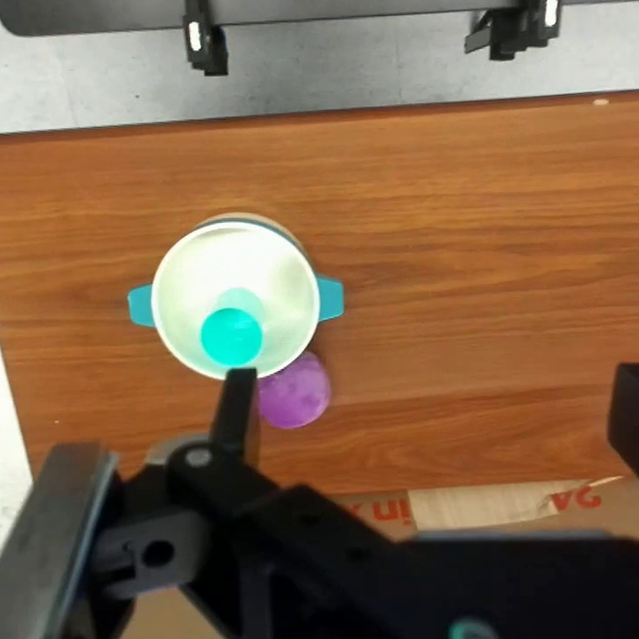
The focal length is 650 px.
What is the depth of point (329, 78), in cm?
119.0
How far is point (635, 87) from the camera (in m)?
1.194
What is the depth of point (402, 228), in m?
0.526
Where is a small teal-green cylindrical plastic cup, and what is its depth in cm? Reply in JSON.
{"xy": [232, 325], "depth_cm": 47.6}
